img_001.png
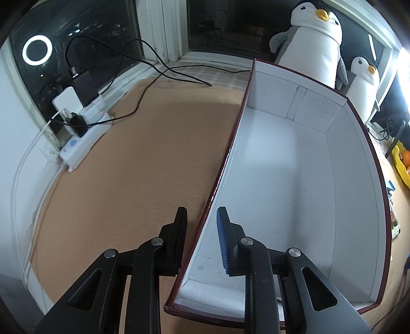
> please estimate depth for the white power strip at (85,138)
about 21.6 cm
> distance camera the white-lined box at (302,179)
about 19.8 cm
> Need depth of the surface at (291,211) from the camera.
about 17.5 cm
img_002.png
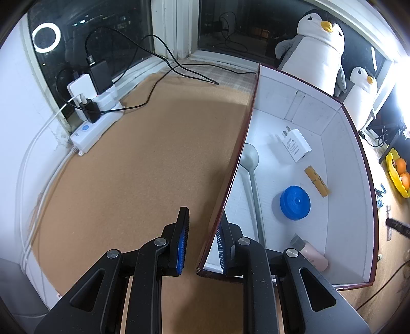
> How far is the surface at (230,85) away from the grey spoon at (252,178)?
about 26.1 cm
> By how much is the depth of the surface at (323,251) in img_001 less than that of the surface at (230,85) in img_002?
20.9 cm
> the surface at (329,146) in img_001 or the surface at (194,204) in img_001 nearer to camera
the surface at (194,204) in img_001
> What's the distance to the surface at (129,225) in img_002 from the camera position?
about 17.7 cm
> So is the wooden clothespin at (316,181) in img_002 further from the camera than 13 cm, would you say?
yes
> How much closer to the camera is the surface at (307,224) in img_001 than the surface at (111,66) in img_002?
13.0 cm
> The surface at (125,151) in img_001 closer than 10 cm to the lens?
no
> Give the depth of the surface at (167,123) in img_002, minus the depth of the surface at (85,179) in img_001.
6.6 cm
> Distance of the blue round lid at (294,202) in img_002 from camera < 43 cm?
yes
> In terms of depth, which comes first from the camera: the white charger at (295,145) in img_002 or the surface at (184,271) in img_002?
the surface at (184,271) in img_002
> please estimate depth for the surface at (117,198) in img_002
about 19.5 cm
